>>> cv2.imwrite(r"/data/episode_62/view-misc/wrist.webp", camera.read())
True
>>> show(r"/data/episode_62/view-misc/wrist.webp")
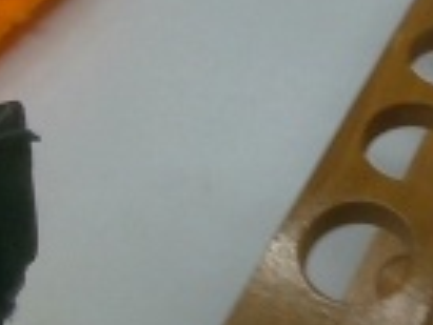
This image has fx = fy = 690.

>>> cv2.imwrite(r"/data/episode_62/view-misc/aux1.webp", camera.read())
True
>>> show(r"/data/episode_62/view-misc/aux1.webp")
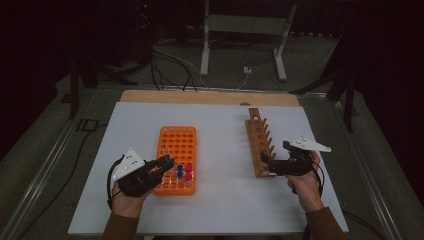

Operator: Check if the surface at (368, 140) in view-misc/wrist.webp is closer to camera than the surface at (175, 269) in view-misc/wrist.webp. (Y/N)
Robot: Y
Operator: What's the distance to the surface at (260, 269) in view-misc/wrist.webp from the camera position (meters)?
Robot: 0.138 m
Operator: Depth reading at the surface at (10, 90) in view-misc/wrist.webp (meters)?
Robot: 0.322 m
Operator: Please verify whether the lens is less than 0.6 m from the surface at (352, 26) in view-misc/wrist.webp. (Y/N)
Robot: Y
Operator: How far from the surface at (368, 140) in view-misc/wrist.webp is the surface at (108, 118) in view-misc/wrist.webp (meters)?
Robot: 0.160 m
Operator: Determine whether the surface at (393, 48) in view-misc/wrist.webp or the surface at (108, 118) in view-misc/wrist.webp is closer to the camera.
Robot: The surface at (393, 48) in view-misc/wrist.webp
